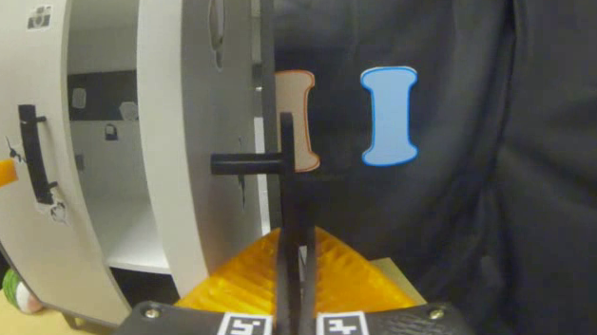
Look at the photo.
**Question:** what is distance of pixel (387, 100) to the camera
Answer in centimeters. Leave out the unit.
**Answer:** 75.3

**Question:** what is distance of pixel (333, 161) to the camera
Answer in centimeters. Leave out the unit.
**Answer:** 80.1

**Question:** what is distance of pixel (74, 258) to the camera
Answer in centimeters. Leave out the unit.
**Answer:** 36.1

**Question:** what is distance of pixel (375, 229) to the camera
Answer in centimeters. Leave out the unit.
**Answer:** 87.2

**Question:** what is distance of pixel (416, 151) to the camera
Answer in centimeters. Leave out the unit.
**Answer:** 79.9

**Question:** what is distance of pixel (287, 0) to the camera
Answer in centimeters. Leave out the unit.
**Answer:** 67.3

